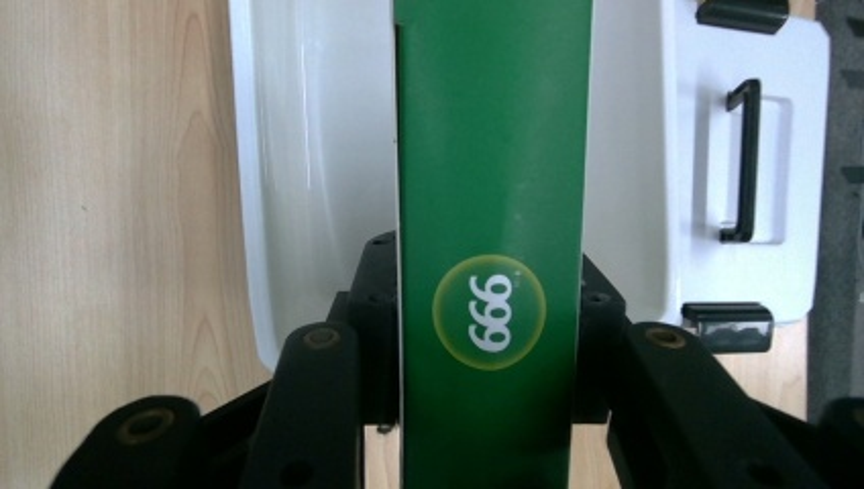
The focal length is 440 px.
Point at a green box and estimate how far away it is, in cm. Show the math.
Position in the image: (490, 56)
Opposite edges: (400, 244), (579, 244)
Size in pixels = 579 − 400 = 179 px
Actual size ≈ 2.7 cm
Distance from the camera = focal length × actual size / size in pixels = 440 × 2.7 / 179 = 6.6 cm
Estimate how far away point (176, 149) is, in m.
0.27
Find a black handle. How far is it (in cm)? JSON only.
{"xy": [748, 92], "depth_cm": 27.8}
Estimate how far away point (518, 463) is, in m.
0.07
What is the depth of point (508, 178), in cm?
6.5
